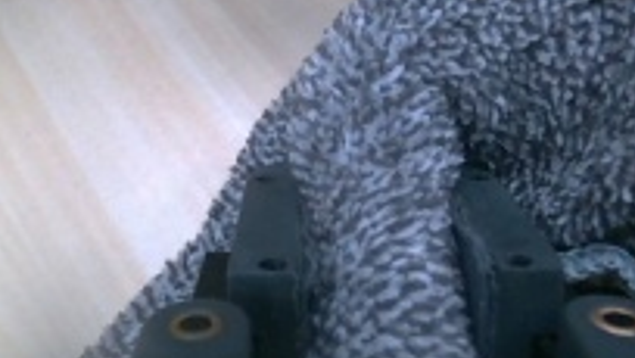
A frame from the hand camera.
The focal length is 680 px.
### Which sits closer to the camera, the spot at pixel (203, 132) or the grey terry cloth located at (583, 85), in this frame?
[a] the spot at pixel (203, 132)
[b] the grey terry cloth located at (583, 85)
b

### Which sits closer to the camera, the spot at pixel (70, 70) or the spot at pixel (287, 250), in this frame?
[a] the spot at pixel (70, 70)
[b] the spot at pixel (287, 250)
b

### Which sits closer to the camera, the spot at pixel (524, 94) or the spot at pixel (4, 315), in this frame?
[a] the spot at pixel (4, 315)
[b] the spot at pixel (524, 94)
b

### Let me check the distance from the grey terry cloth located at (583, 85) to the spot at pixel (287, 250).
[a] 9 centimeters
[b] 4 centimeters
b

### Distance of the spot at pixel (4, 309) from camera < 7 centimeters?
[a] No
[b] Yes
a

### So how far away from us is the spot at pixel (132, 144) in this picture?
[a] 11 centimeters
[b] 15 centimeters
b

